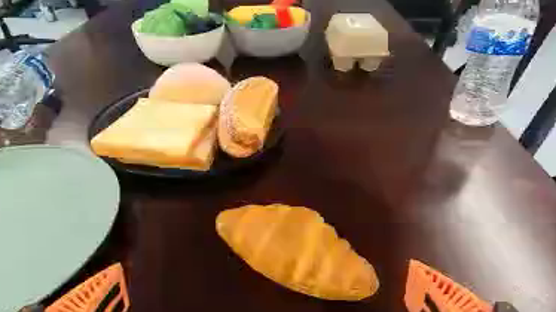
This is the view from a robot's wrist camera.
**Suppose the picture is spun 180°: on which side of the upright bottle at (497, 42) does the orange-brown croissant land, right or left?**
right

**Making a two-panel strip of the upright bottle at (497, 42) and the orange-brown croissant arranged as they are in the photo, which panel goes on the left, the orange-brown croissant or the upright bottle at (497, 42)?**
the orange-brown croissant

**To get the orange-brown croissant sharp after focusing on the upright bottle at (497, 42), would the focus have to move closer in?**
yes

